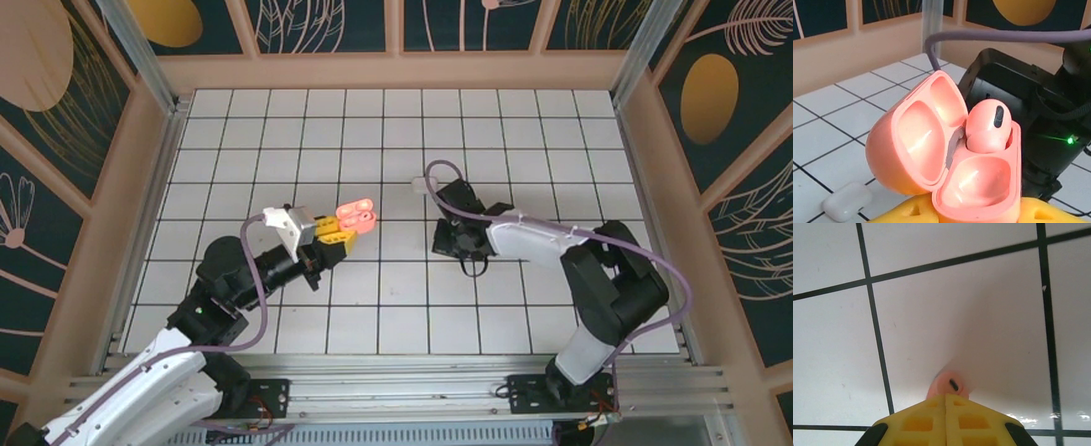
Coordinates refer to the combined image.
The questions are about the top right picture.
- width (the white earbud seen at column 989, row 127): 1.5 cm
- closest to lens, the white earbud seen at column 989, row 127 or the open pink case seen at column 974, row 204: the open pink case
